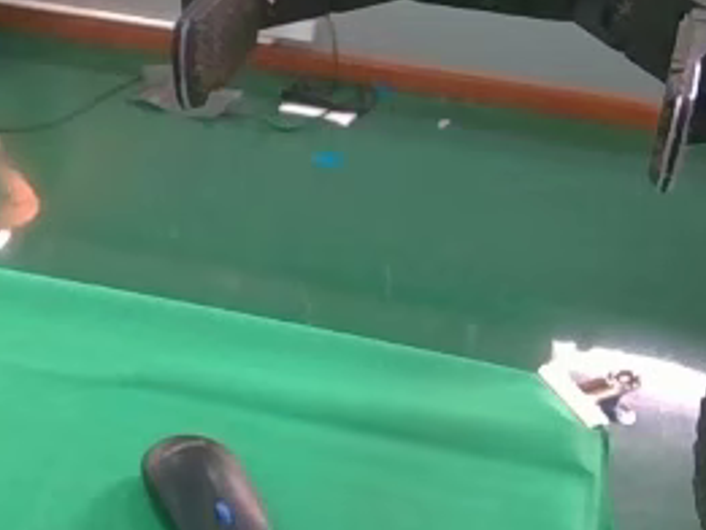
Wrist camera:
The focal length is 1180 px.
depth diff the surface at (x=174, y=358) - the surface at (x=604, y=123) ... -2.728 meters
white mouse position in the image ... not in frame
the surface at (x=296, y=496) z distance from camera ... 0.753 meters
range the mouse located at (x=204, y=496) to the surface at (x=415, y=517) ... 0.136 meters
